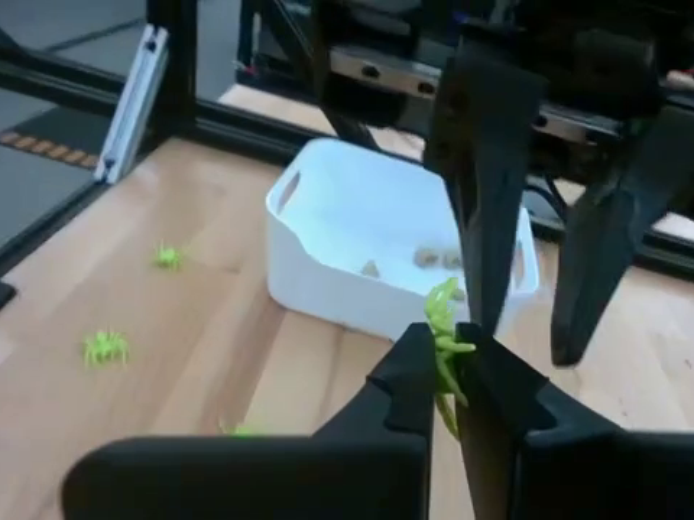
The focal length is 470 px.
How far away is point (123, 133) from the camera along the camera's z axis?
0.451 metres

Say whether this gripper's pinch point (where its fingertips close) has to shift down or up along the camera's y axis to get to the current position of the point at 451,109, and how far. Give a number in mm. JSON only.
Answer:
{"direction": "up", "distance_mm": 66}

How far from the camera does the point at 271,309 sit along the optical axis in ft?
1.174

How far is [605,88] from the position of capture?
0.473 ft

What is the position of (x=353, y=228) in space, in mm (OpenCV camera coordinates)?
(7, -29, 439)

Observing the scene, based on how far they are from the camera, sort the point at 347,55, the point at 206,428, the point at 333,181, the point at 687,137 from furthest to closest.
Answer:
the point at 333,181, the point at 206,428, the point at 347,55, the point at 687,137

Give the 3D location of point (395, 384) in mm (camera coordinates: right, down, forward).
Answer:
(8, 20, 74)

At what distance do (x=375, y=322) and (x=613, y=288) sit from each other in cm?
22.7

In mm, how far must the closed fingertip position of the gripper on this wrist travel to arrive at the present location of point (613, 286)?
59

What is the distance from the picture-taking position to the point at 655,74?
5.41 inches

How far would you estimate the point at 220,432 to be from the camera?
0.909 feet

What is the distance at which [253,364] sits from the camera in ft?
1.042

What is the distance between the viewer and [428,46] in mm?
154

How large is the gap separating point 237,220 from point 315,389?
0.621 feet

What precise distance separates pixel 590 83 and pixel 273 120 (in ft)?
1.485

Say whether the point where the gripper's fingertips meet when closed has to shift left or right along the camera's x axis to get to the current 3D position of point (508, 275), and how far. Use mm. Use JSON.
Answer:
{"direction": "right", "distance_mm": 24}

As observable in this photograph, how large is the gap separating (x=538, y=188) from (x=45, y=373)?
46.2 centimetres

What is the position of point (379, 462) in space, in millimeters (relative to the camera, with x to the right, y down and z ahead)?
(3, 16, 36)

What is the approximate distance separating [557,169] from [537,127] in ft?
0.068

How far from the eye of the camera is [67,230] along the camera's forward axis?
38.3cm

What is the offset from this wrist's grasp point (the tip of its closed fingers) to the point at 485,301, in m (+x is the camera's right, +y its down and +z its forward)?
(0.017, -0.007, 0.021)

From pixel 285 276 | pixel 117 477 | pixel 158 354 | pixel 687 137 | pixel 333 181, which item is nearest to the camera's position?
pixel 117 477

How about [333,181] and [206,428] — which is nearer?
[206,428]

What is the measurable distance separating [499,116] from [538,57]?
3.1 centimetres

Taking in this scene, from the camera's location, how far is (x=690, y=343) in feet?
1.389

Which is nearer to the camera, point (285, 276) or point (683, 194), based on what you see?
point (683, 194)

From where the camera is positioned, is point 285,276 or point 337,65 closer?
point 337,65
